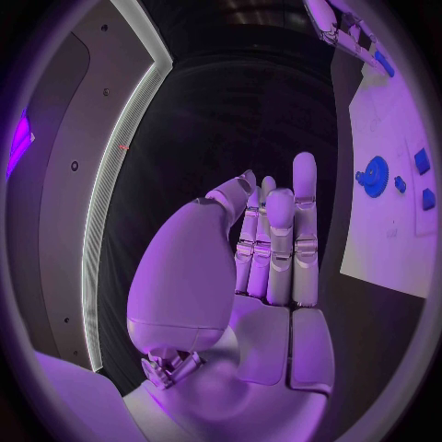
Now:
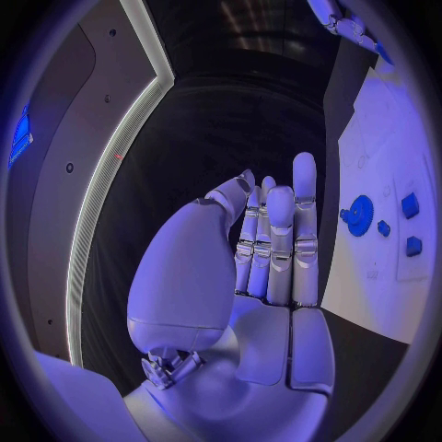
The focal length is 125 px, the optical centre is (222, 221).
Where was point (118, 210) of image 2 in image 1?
[127, 200]
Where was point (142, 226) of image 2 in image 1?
[152, 211]
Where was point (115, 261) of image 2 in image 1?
[128, 249]
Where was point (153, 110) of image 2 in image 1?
[153, 97]
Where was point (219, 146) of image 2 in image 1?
[225, 122]
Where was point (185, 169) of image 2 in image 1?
[192, 149]
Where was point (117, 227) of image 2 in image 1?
[127, 217]
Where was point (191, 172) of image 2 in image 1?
[198, 151]
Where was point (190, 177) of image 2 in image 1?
[197, 156]
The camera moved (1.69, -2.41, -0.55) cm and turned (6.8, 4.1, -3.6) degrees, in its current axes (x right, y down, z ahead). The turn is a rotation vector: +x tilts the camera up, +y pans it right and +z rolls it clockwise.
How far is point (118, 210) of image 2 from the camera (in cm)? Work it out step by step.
Match in image 1: (127, 200)
Lens distortion: too large to triangulate
Depth by eye ≈ 89.9 cm
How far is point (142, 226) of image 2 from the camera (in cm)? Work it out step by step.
Match in image 1: (152, 211)
Lens distortion: too large to triangulate
Depth by eye ≈ 76.4 cm
